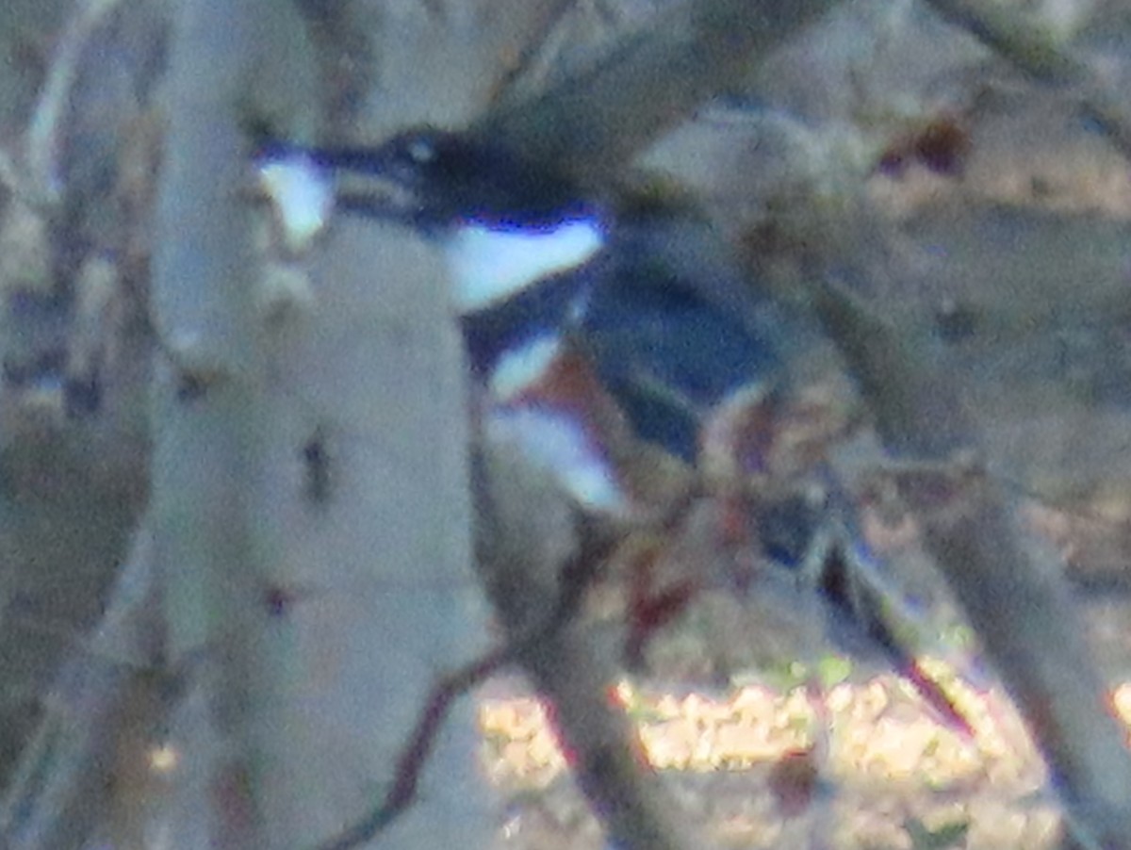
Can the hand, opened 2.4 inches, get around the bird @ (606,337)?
No
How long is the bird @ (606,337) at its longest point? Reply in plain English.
Best guess, 11.8 inches.
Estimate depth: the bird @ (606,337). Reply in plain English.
That's 40.7 inches.
